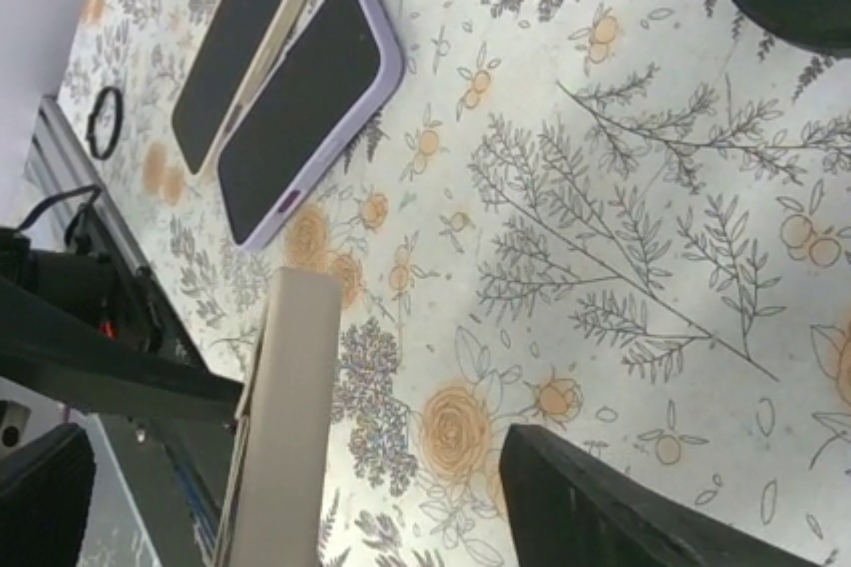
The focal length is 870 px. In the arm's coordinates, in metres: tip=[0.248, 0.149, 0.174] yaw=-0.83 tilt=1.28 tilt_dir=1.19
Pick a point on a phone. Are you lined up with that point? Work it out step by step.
Phone: at (271, 503)
Going straight down, the gripper lands at: (801, 450)
Error right in the image ~ 0.018 m, ignoring height (the point only appears left of the landing spot because of the viewpoint)
Error up in the image ~ -0.010 m
Image right, in the arm's axes = (cos(yaw), sin(yaw)) = (cos(-0.83), sin(-0.83)) = (0.675, -0.738)
Image up, in the arm's axes = (-sin(yaw), cos(yaw)) = (0.738, 0.675)
Move = error right * image right + error up * image up = 0.018 * (0.675, -0.738) + (-0.010) * (0.738, 0.675) = (0.005, -0.020) m
Goal = tip + move = (0.248, 0.149) + (0.005, -0.020) = (0.253, 0.129) m
Length of the move = sqrt(0.005**2 + (-0.020)**2) = 0.021 m
Lined up (within 0.02 m)? 0.021 >= 0.02, so no
